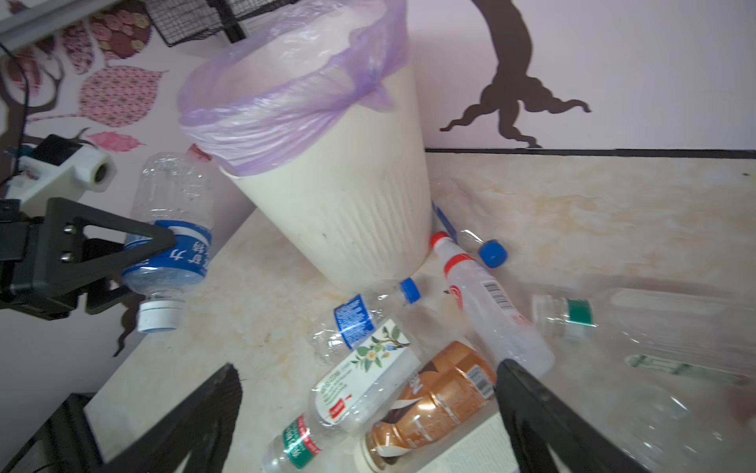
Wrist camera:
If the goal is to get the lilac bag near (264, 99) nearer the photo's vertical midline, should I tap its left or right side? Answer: left
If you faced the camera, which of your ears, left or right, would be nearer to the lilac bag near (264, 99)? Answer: right
